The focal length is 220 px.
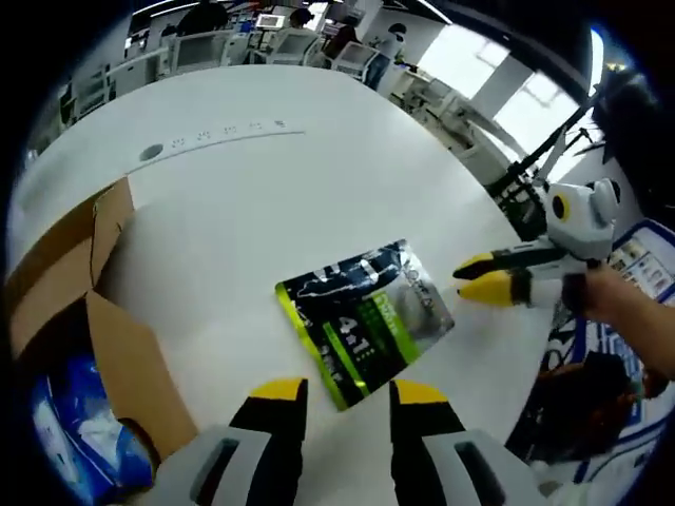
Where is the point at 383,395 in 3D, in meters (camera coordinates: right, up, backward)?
(0.030, -0.103, -0.174)

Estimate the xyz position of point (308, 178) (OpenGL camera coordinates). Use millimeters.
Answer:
(-50, 123, -256)

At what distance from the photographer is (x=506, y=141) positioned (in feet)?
8.922

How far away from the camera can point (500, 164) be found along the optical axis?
4.440ft

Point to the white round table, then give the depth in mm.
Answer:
(294, 179), 247 mm

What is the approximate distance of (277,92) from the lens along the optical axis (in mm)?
365

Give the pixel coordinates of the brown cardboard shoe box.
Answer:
(79, 306)

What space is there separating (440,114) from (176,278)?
474.1 centimetres

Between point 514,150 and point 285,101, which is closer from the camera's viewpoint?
point 285,101

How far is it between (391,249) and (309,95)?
0.459m

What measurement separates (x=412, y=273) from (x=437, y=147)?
466 millimetres

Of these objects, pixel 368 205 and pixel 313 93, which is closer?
pixel 368 205

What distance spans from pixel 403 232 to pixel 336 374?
0.620 feet

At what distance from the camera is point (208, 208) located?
0.621 ft

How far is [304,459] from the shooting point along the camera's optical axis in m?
0.128

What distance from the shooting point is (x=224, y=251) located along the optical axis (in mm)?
179

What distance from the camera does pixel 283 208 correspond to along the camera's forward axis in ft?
0.730

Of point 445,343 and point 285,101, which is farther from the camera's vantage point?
point 285,101

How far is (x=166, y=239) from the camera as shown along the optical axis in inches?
6.25
